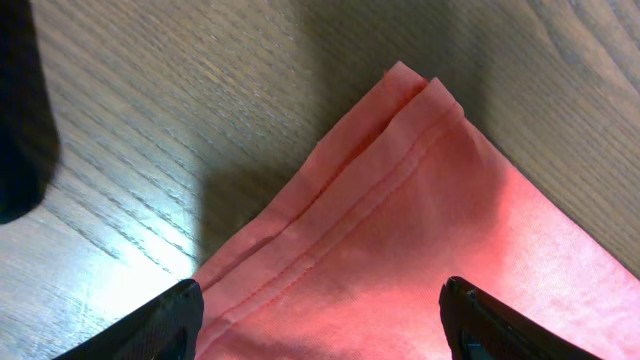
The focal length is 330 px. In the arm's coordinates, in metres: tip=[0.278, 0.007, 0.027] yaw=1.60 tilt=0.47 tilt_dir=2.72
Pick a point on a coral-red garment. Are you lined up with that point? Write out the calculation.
Coral-red garment: at (407, 209)
Spot straight below the gripper: (299, 258)
Offset right in the picture ≈ 0.047 m
Offset up in the picture ≈ 0.021 m
Picture right, in the arm's axes = (cos(yaw), sin(yaw)) = (cos(1.60), sin(1.60)) = (-0.029, 1.000)
Picture up, in the arm's axes = (-sin(yaw), cos(yaw)) = (-1.000, -0.029)
Move = offset right × picture right + offset up × picture up = 0.047 × (-0.029, 1.000) + 0.021 × (-1.000, -0.029) = (-0.022, 0.046) m
New position = tip + move = (0.278, 0.007) + (-0.022, 0.046) = (0.256, 0.053) m
Distance to move = √((-0.022)² + 0.046²) = 0.051 m
Lined up (within 0.02 m)? 0.051 ≥ 0.02, so no
